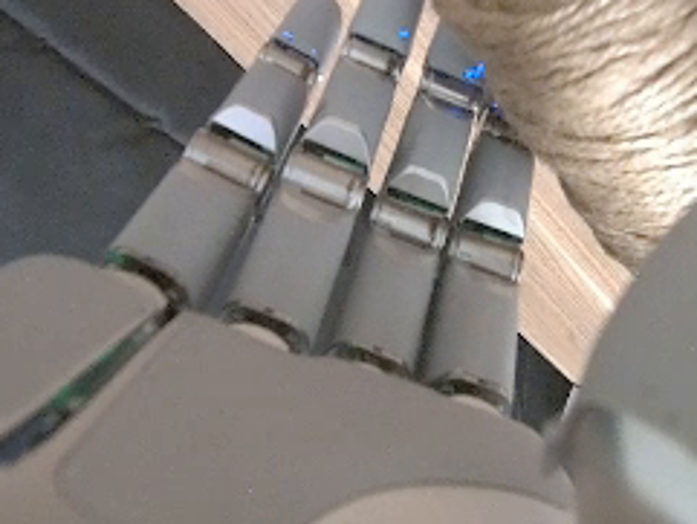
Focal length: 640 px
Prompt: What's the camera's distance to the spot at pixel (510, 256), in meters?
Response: 0.125 m

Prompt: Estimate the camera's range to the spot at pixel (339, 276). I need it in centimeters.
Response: 11.5 cm

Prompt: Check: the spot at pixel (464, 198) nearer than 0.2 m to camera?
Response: yep

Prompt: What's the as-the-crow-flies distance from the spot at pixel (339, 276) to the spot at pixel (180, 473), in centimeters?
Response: 5.6 cm

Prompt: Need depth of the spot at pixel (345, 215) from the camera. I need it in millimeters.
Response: 117 mm

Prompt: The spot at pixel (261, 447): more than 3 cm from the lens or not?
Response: yep

